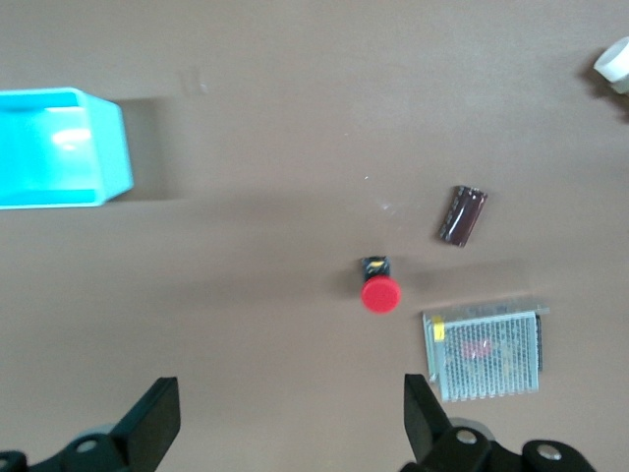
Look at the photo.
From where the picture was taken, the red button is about 37.0 cm away.
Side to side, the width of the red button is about 3.7 cm.
